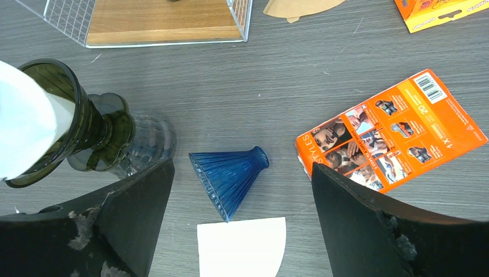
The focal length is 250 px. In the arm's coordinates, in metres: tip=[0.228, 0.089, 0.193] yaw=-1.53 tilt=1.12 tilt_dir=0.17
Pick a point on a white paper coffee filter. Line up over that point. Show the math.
White paper coffee filter: pixel (31, 129)
Spot straight below the gripper: (280, 183)
Error right in the picture ≈ -0.159 m
Error up in the picture ≈ 0.031 m
Picture right, in the arm's axes = (cos(yaw), sin(yaw)) = (cos(-1.53), sin(-1.53)) = (0.041, -0.999)
Picture up, in the arm's axes = (-sin(yaw), cos(yaw)) = (0.999, 0.041)
Move = error right × picture right + error up × picture up = -0.159 × (0.041, -0.999) + 0.031 × (0.999, 0.041) = (0.024, 0.160) m
New position = tip + move = (0.228, 0.089) + (0.024, 0.160) = (0.252, 0.249) m
Distance to move = √(0.024² + 0.160²) = 0.162 m
Lined up already (within 0.02 m)? 0.162 ≥ 0.02, so no
